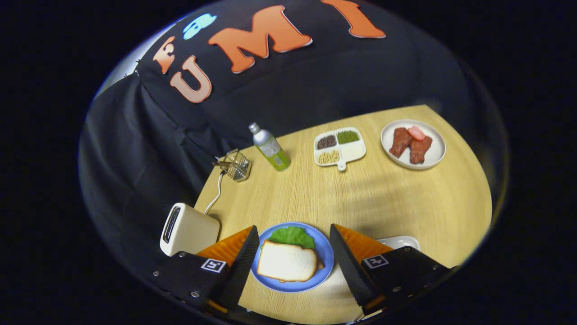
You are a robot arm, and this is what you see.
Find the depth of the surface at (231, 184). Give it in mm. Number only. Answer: 589
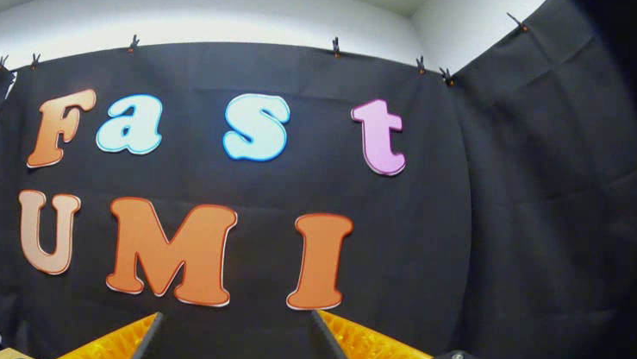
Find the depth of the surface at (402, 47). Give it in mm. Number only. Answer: 2539
